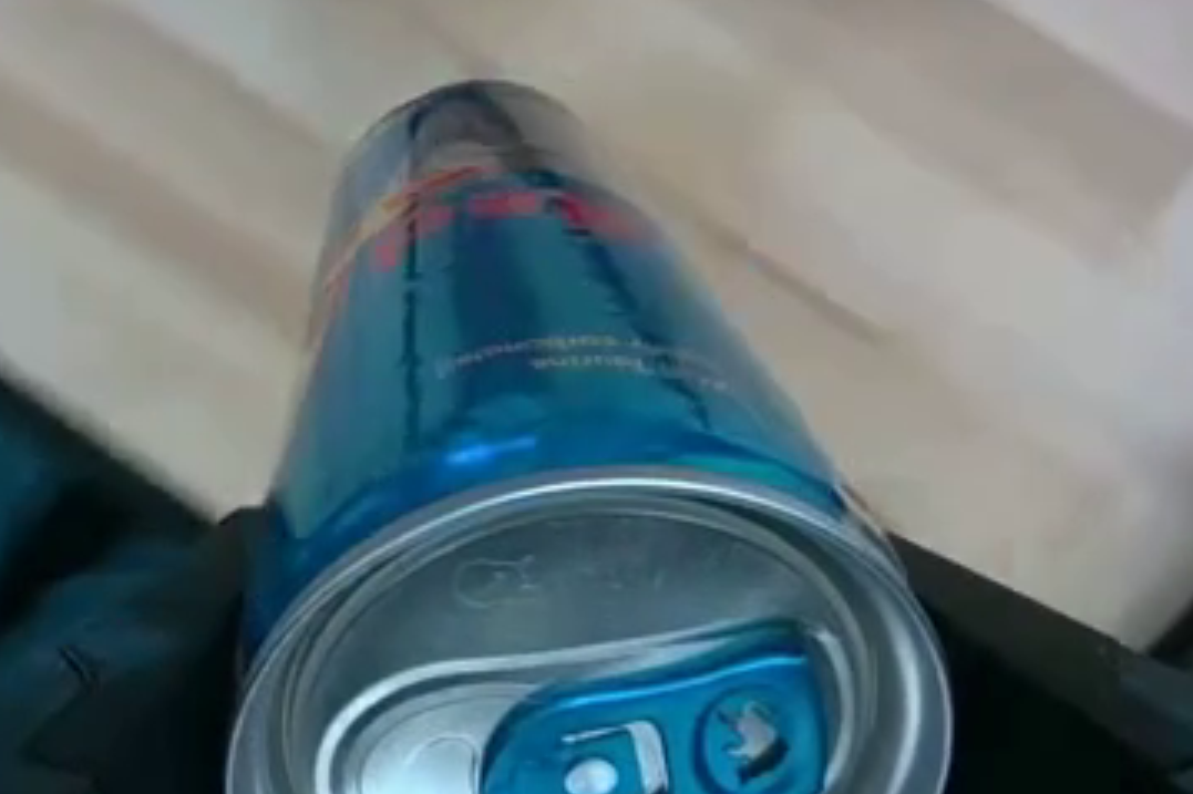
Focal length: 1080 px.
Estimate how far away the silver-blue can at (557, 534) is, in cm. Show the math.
Physical size ≈ 4.1 cm
Opposite edges: (274, 534), (878, 534)
Apparent size = 878 − 274 = 604 px
Distance = focal length × physical size / apparent size = 1080 × 4.1 / 604 = 7.3 cm
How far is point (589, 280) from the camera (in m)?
0.09
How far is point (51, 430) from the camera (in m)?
0.40
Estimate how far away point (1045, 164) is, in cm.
30.5
